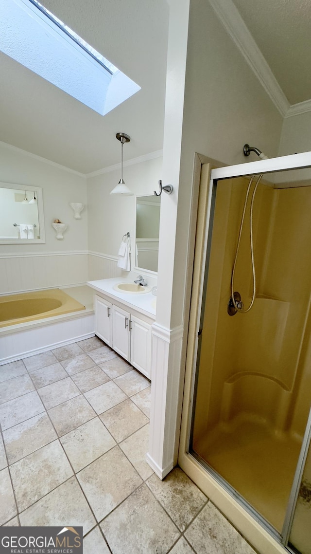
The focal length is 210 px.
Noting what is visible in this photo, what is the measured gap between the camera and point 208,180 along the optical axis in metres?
1.03

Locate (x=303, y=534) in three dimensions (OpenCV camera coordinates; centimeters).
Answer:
(63, 109, 89)

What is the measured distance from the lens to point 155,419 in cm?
126

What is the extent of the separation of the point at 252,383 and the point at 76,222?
3.23 metres

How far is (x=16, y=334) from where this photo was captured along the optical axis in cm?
229

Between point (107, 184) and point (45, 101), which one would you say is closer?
point (45, 101)

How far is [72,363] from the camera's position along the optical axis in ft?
7.59

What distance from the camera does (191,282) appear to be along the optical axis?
3.75 ft

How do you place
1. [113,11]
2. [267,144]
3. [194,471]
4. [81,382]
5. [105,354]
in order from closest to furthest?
[113,11], [194,471], [267,144], [81,382], [105,354]

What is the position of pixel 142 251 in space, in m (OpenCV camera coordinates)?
(-0.16, -0.30, 2.55)

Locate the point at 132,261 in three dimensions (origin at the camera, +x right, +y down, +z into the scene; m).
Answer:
(-0.29, -0.20, 2.65)

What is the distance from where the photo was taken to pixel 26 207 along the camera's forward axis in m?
2.95

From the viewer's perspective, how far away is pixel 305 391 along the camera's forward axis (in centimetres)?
149

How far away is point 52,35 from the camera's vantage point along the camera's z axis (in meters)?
1.37

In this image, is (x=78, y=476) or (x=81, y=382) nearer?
(x=78, y=476)

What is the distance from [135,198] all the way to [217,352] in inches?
74.9

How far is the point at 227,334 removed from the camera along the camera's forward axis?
1.54 meters

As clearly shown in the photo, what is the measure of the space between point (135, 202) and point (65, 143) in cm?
103

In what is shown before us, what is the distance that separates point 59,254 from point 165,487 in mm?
3091

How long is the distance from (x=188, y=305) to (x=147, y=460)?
107 centimetres

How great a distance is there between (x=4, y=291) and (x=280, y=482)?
11.3ft

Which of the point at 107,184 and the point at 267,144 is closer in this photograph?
the point at 267,144

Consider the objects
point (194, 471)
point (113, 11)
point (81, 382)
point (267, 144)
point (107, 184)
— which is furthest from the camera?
point (107, 184)
